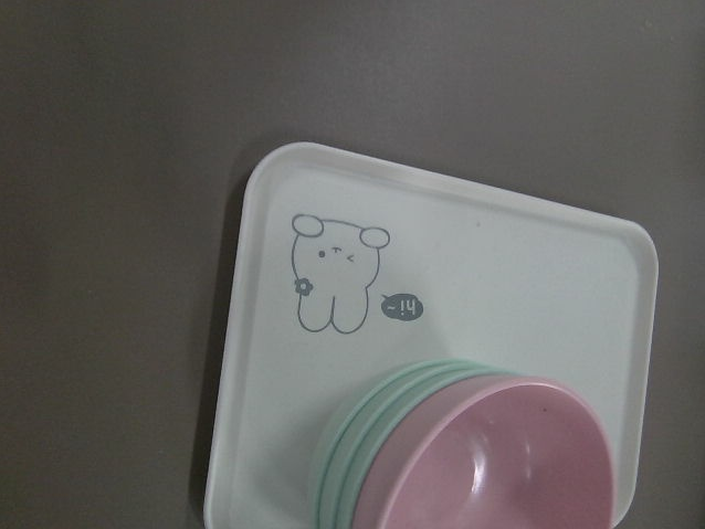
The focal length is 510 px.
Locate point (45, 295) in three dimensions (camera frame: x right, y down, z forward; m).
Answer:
(-0.141, 0.014, 0.237)

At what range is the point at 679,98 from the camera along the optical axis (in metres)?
0.41

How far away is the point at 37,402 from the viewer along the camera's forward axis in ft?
0.77

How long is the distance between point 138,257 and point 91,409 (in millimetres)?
75

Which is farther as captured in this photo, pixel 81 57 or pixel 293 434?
pixel 293 434

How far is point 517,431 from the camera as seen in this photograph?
10.83 inches

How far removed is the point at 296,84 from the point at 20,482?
238mm

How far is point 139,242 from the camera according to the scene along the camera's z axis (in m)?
0.25

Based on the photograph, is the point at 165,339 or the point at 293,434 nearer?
the point at 165,339

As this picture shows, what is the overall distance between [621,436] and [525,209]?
0.625 feet

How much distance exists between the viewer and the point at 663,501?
404 mm

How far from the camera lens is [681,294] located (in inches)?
16.16

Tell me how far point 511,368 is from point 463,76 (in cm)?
19.3

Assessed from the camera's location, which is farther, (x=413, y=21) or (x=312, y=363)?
(x=413, y=21)

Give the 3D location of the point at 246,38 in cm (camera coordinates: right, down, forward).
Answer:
(-5.6, -12.0, 27.3)

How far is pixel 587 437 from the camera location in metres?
0.25

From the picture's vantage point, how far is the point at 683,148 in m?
0.41

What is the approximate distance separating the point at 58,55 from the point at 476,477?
31.0 centimetres

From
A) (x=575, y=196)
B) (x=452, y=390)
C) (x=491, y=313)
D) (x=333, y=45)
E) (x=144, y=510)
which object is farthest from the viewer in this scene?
(x=575, y=196)

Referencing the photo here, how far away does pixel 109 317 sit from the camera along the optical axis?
247 millimetres

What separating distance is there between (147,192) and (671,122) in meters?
0.39

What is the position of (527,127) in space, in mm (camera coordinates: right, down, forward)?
(118, -93, 348)

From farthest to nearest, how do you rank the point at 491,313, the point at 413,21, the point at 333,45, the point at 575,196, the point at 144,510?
the point at 575,196 > the point at 491,313 > the point at 413,21 > the point at 333,45 > the point at 144,510
